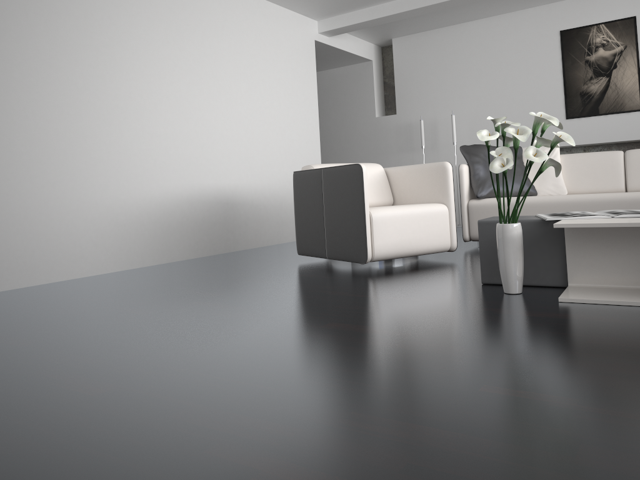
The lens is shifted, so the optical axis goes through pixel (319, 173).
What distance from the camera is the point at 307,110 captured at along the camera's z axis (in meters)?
6.14

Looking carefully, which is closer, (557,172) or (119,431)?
(119,431)

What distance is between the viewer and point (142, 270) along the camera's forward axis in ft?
13.0

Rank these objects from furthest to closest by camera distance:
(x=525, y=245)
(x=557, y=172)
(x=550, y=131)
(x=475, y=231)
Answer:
(x=550, y=131) → (x=475, y=231) → (x=525, y=245) → (x=557, y=172)

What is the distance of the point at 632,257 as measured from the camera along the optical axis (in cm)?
233

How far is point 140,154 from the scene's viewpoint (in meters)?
4.24

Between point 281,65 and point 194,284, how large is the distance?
316cm

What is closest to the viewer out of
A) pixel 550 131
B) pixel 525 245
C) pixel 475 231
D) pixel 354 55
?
pixel 525 245

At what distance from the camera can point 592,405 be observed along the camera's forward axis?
1.19 meters

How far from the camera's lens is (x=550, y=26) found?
20.5ft

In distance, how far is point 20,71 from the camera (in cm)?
352

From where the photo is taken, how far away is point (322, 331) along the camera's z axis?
6.40 ft

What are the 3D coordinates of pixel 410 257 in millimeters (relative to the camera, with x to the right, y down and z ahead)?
(604, 557, 3653)

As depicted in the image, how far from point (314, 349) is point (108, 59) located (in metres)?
3.12

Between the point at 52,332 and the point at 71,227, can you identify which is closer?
the point at 52,332

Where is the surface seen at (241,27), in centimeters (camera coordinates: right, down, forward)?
(-76, -142, 531)

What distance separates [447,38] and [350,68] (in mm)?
1444

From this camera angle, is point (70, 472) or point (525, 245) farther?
point (525, 245)

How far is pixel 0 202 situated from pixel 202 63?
82.4 inches

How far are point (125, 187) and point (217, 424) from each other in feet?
10.5

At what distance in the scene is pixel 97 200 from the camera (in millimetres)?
3907

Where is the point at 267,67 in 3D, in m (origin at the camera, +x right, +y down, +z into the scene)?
(-0.53, -1.09, 5.61)

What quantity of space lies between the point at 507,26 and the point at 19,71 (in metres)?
5.23
